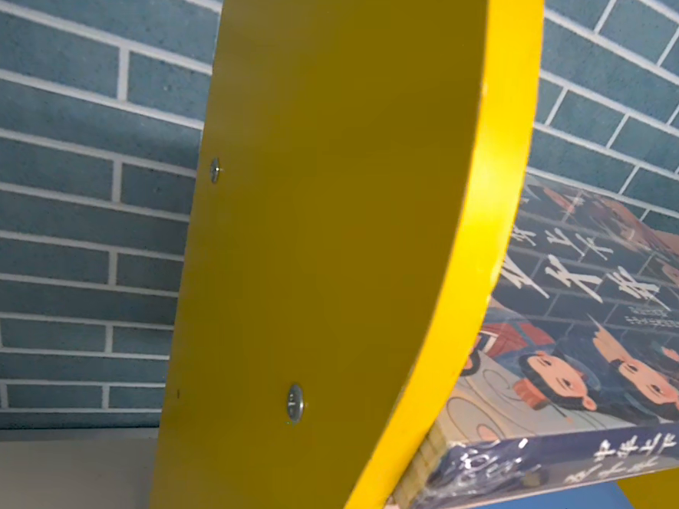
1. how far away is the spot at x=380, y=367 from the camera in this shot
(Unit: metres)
0.106 m.
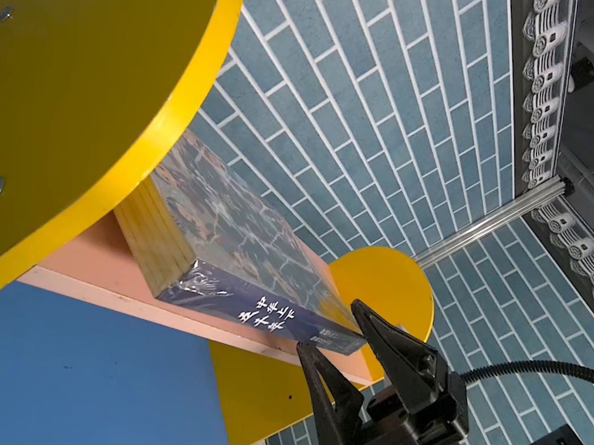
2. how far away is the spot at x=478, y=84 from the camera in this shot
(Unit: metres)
0.668 m.
